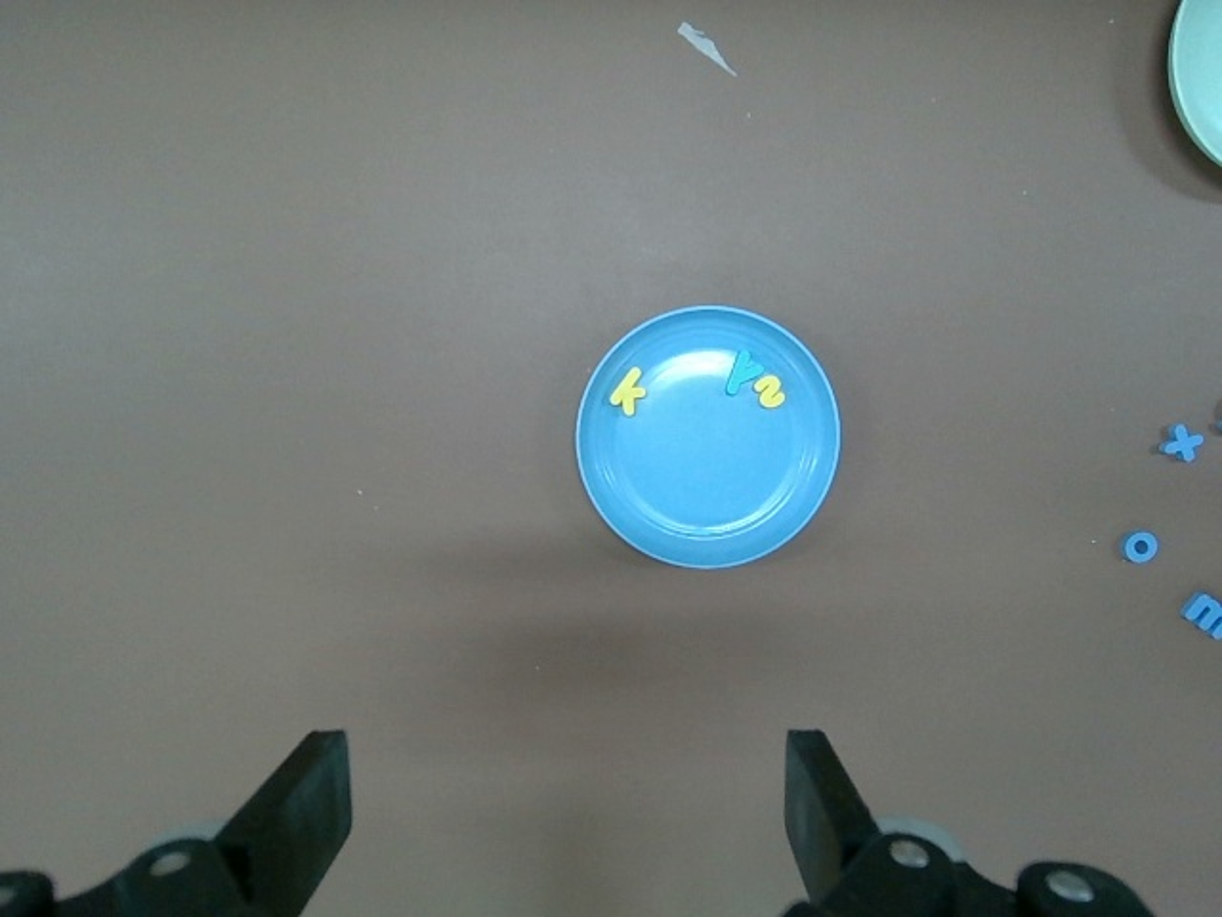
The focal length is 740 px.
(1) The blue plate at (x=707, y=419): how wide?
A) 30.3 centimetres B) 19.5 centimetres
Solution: B
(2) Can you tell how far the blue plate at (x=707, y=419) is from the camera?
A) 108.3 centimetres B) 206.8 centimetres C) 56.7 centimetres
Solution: C
